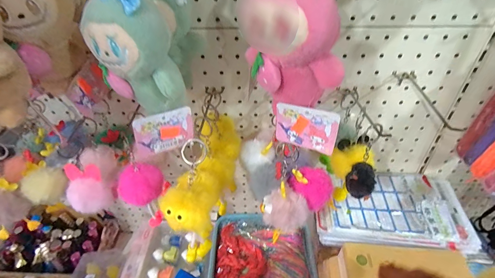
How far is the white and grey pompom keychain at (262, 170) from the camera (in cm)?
39.4
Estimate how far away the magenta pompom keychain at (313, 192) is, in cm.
37.4
